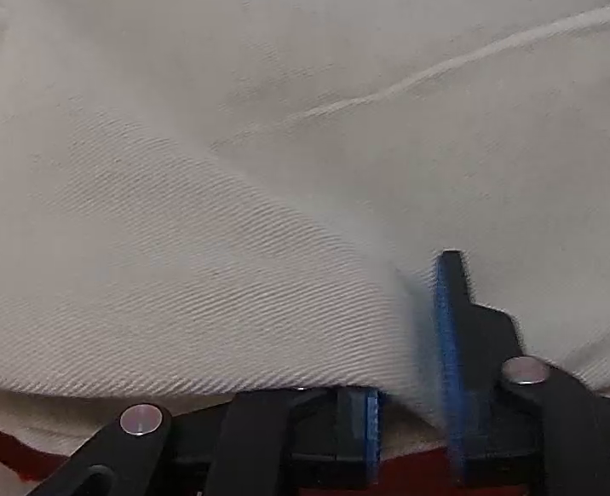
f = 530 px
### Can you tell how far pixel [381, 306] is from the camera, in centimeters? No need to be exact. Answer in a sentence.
Pixel [381, 306] appears at a camera distance of 10 cm.

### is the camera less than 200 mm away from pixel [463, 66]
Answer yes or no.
Yes

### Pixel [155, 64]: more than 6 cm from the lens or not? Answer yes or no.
Yes

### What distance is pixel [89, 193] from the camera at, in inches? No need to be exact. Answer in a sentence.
Pixel [89, 193] is at a depth of 4 in.

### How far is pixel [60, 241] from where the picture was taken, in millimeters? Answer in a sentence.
The estimated depth of pixel [60, 241] from the camera is 108 mm.

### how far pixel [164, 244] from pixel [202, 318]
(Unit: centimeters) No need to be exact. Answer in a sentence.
A string stretched from pixel [164, 244] to pixel [202, 318] would measure 2 cm.

